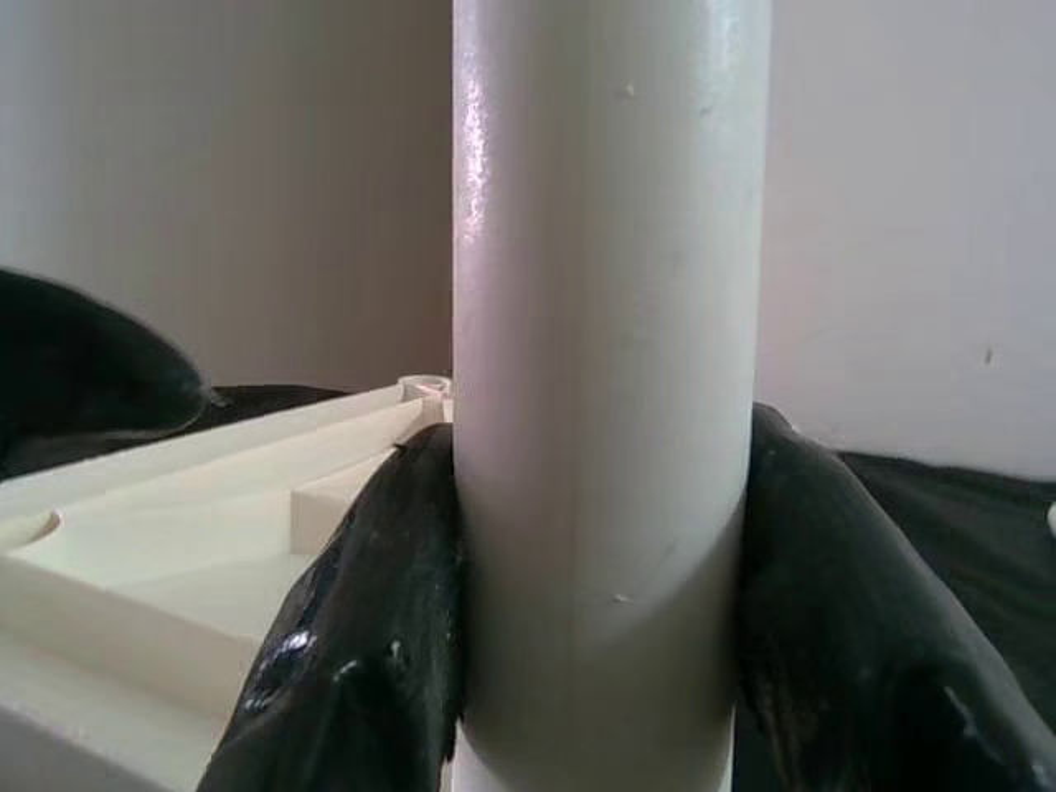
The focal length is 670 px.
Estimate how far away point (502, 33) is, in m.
0.063
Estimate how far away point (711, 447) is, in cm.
6.6
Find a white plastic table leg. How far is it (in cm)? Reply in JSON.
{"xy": [611, 116], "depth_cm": 5.9}
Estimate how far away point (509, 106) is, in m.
0.063
